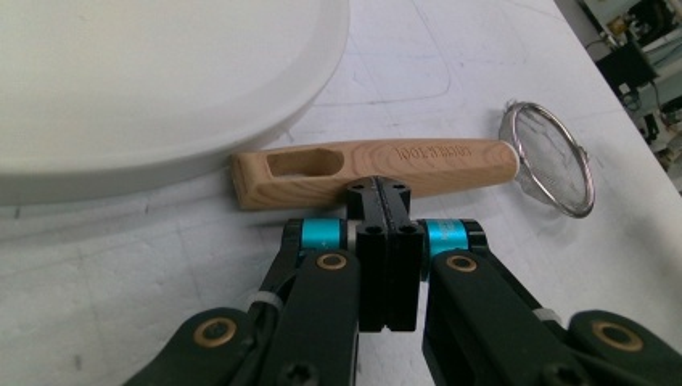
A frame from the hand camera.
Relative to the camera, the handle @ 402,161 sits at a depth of 10.4 centimeters.
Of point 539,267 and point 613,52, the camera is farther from point 613,52.
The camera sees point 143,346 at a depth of 7.2 centimeters.
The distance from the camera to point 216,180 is 9.4 centimeters.
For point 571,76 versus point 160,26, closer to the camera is point 160,26.
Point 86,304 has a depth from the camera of 6.9 centimeters.
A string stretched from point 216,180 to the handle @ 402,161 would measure 5.3 centimeters.
